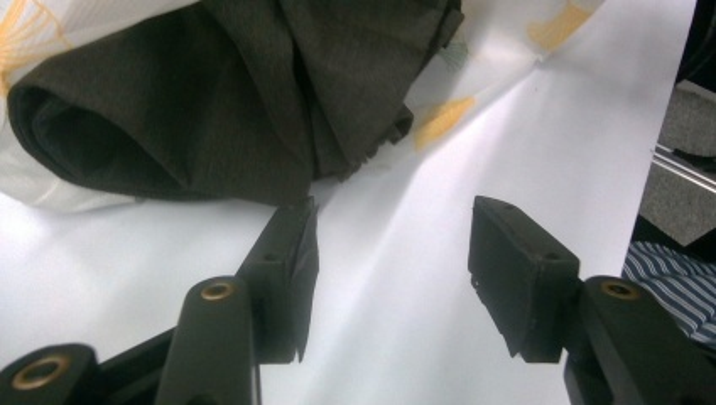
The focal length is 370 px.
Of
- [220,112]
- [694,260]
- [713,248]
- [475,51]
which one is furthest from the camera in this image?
[713,248]

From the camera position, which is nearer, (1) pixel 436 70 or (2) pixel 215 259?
(2) pixel 215 259

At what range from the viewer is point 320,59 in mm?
148

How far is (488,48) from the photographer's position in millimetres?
276

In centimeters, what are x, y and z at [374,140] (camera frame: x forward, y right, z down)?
(17.2, 0.7, -2.9)

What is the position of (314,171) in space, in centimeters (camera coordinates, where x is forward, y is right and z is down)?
(17.8, -2.1, -1.5)

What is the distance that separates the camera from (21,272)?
18.0 centimetres

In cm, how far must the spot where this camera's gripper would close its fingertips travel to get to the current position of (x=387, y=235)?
9.5

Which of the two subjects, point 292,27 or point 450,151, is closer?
point 292,27

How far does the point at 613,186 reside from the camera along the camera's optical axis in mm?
238

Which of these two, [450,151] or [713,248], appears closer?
[450,151]

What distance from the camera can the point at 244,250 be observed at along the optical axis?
0.196m

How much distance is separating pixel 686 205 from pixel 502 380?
1.165 metres

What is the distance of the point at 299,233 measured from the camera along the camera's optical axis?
3.37 inches

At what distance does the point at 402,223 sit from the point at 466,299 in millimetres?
54

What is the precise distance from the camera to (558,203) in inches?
8.99

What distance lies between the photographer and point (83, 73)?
5.83 inches

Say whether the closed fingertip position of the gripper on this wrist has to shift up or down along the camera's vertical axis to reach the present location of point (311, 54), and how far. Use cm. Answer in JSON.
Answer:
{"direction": "up", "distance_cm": 6.7}

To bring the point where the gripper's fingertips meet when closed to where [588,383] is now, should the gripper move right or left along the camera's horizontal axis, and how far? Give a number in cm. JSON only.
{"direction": "right", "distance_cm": 3.2}

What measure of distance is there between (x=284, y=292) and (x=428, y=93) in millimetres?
211

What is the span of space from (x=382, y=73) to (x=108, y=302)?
6.74 inches

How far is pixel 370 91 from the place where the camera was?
16.0 cm

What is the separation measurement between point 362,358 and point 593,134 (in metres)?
0.218

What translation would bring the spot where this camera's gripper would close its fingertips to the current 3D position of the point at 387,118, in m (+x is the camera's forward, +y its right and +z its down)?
(0.054, 0.004, -0.046)

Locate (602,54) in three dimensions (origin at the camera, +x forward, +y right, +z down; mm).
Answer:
(287, 192, -117)

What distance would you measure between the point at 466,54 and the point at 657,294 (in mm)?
244

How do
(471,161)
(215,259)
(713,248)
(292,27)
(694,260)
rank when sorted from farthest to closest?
(713,248) → (694,260) → (471,161) → (215,259) → (292,27)
